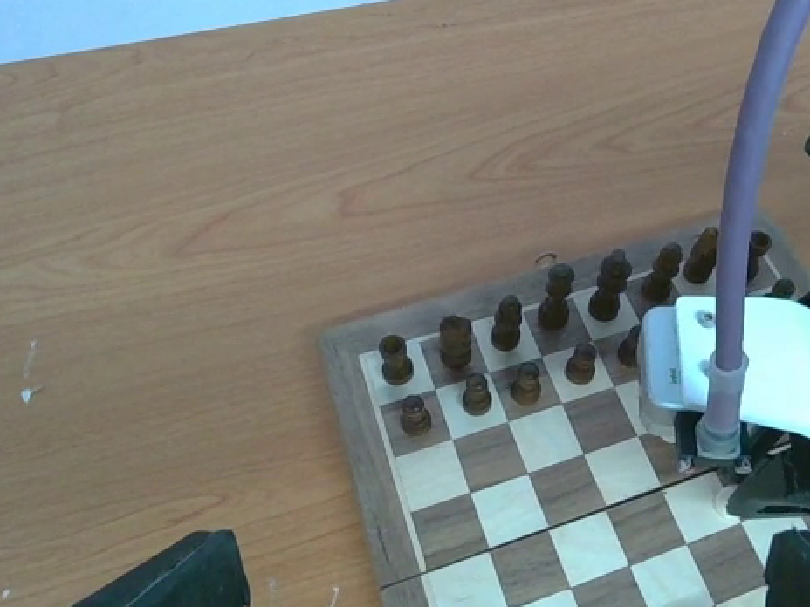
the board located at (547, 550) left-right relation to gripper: right
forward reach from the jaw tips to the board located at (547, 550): 18 cm
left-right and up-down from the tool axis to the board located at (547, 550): 2 cm right, 16 cm down
